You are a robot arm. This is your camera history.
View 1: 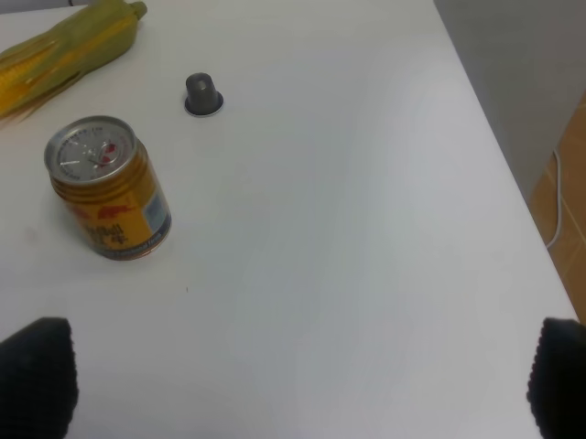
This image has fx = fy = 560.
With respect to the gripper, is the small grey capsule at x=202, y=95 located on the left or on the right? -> Left.
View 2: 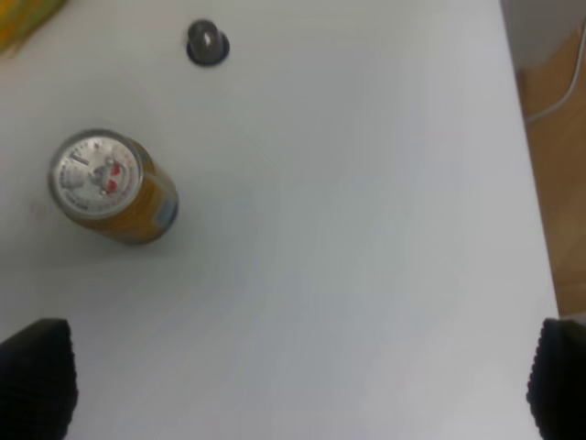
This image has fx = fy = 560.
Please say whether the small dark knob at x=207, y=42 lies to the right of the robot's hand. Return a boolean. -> False
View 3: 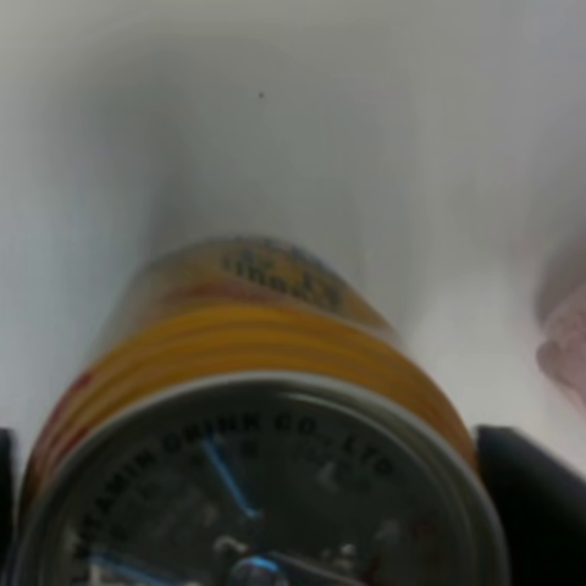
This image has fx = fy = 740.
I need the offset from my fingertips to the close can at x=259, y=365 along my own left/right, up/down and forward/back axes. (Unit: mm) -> 0 millimetres to the right, then 33 millimetres up, then 23 millimetres back.
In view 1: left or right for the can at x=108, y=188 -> Left.
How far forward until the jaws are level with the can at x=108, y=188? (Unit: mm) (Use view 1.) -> 247 millimetres.
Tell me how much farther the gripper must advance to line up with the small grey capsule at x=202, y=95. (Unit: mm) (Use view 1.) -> 415 millimetres.
